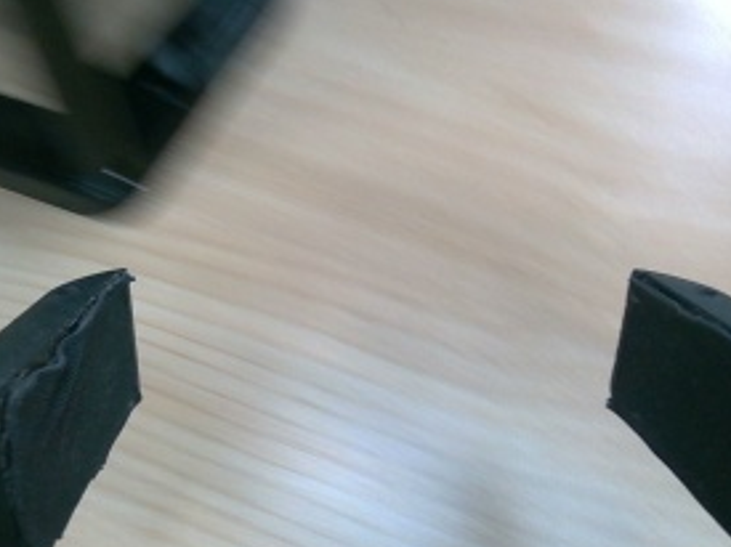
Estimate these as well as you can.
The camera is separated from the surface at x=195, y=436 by 5.5 inches.
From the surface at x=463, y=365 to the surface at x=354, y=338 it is 1.1 inches.
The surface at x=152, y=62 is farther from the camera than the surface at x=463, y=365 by 1.7 inches.
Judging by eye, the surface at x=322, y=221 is 6.9 inches from the camera.
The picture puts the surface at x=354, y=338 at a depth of 6.1 inches.
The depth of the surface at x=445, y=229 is 6.9 inches.
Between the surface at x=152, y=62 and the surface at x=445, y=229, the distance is 4.6 inches.
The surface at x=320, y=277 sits 6.5 inches from the camera.
